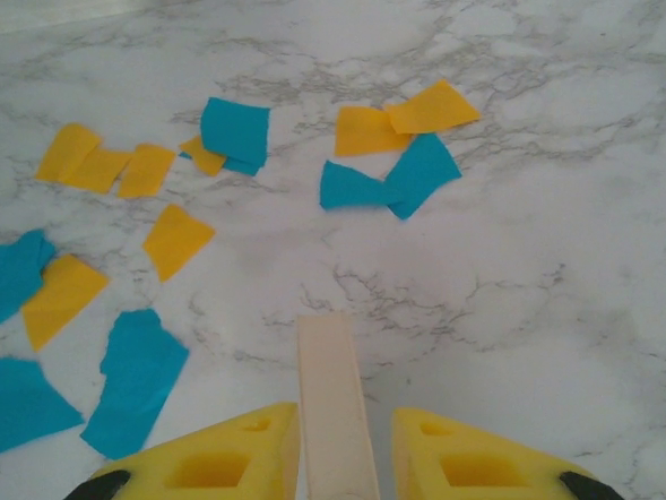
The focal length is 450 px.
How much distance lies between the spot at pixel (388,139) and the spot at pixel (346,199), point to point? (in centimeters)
6.2 centimeters.
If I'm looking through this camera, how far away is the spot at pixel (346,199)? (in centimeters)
32.5 centimeters.
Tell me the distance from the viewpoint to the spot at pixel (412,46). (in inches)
15.3 inches.
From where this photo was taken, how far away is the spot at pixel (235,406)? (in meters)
0.270 meters.
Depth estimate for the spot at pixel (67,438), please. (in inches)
10.9 inches.
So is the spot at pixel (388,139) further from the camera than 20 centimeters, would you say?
Yes.
